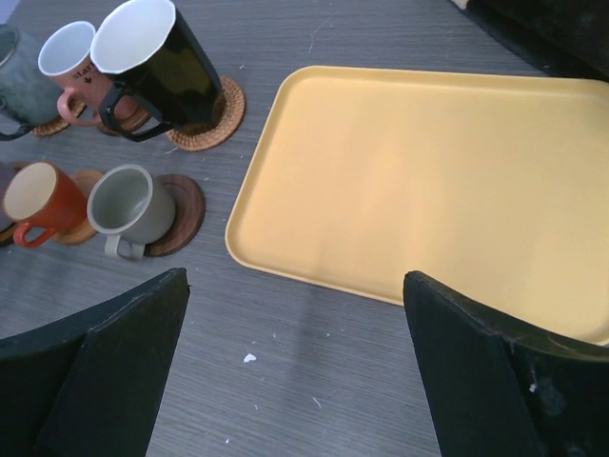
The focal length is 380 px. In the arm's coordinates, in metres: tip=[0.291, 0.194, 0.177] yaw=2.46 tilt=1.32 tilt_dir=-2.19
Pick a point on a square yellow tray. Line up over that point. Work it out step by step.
Square yellow tray: pixel (468, 180)
Where the gripper would land: (348, 340)
Gap right in the image ~ 0.110 m
Gap up in the image ~ 0.124 m
Image right, in the arm's axes = (cos(yaw), sin(yaw)) = (cos(2.46), sin(2.46)) = (-0.777, 0.630)
Image up, in the arm's axes = (-sin(yaw), cos(yaw)) = (-0.630, -0.777)
Move = gap right * image right + gap up * image up = 0.110 * (-0.777, 0.630) + 0.124 * (-0.630, -0.777) = (-0.164, -0.027) m
Target = tip + move = (0.291, 0.194) + (-0.164, -0.027) = (0.127, 0.167) m
Distance to move = sqrt((-0.164)**2 + (-0.027)**2) = 0.166 m
Lined up before the move (within 0.02 m)? 0.166 >= 0.02, so no
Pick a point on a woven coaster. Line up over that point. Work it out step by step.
Woven coaster: pixel (186, 194)
Where the gripper would land: (348, 340)
Gap right in the image ~ -0.152 m
Gap up in the image ~ 0.147 m
Image right, in the arm's axes = (cos(yaw), sin(yaw)) = (cos(2.46), sin(2.46)) = (-0.777, 0.630)
Image up, in the arm's axes = (-sin(yaw), cos(yaw)) = (-0.630, -0.777)
Move = gap right * image right + gap up * image up = -0.152 * (-0.777, 0.630) + 0.147 * (-0.630, -0.777) = (0.025, -0.210) m
Target = tip + move = (0.291, 0.194) + (0.025, -0.210) = (0.316, -0.016) m
Distance to move = sqrt(0.025**2 + (-0.210)**2) = 0.211 m
Lined up before the move (within 0.02 m)? 0.211 >= 0.02, so no
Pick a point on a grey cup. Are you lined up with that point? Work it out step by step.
Grey cup: pixel (29, 94)
Where the gripper would land: (348, 340)
Gap right in the image ~ -0.332 m
Gap up in the image ~ 0.270 m
Image right, in the arm's axes = (cos(yaw), sin(yaw)) = (cos(2.46), sin(2.46)) = (-0.777, 0.630)
Image up, in the arm's axes = (-sin(yaw), cos(yaw)) = (-0.630, -0.777)
Move = gap right * image right + gap up * image up = -0.332 * (-0.777, 0.630) + 0.270 * (-0.630, -0.777) = (0.088, -0.419) m
Target = tip + move = (0.291, 0.194) + (0.088, -0.419) = (0.379, -0.225) m
Distance to move = sqrt(0.088**2 + (-0.419)**2) = 0.428 m
Lined up (within 0.02 m)? 0.428 >= 0.02, so no
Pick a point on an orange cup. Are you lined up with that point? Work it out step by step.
Orange cup: pixel (43, 199)
Where the gripper would land: (348, 340)
Gap right in the image ~ -0.270 m
Gap up in the image ~ 0.130 m
Image right, in the arm's axes = (cos(yaw), sin(yaw)) = (cos(2.46), sin(2.46)) = (-0.777, 0.630)
Image up, in the arm's axes = (-sin(yaw), cos(yaw)) = (-0.630, -0.777)
Move = gap right * image right + gap up * image up = -0.270 * (-0.777, 0.630) + 0.130 * (-0.630, -0.777) = (0.128, -0.271) m
Target = tip + move = (0.291, 0.194) + (0.128, -0.271) = (0.419, -0.077) m
Distance to move = sqrt(0.128**2 + (-0.271)**2) = 0.300 m
Lined up (within 0.02 m)? 0.300 >= 0.02, so no
